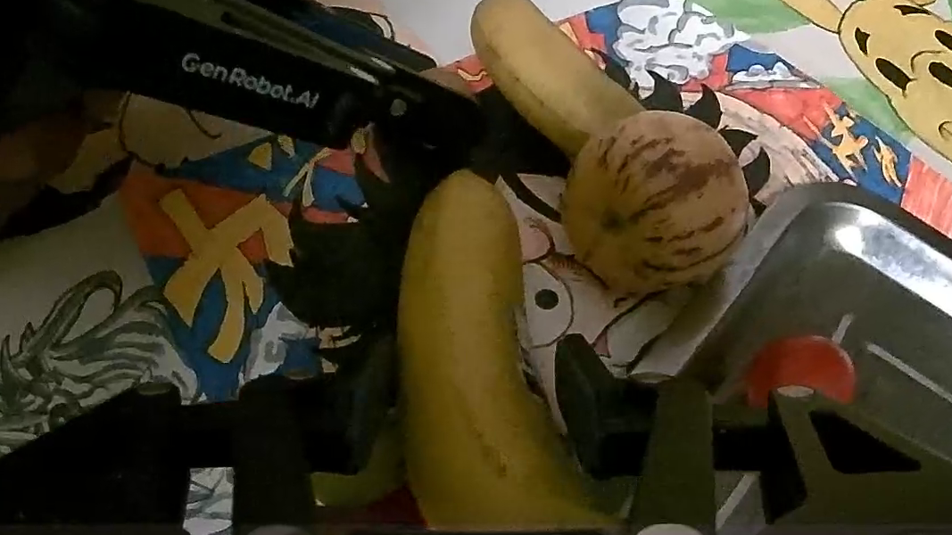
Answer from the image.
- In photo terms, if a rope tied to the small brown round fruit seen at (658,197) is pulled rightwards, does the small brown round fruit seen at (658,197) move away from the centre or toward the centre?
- away from the centre
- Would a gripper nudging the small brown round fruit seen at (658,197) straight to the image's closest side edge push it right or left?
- right
